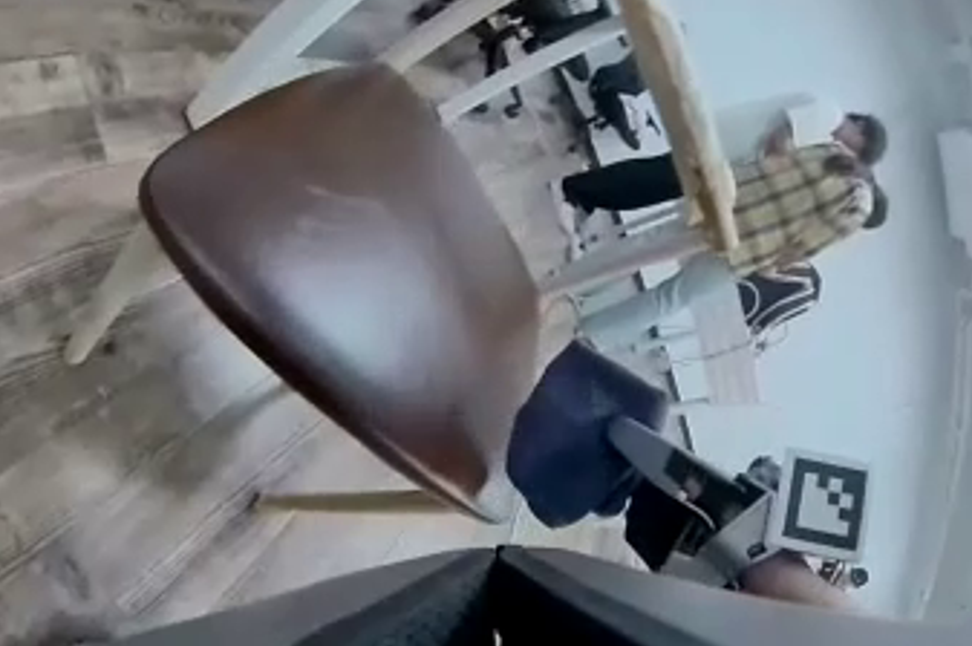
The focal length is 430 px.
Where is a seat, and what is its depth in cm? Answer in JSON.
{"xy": [347, 281], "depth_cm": 28.6}
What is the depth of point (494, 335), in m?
0.446
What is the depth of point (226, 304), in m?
0.214
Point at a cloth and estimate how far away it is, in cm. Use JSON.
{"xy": [581, 434], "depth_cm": 33.4}
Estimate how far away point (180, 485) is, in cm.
49.3
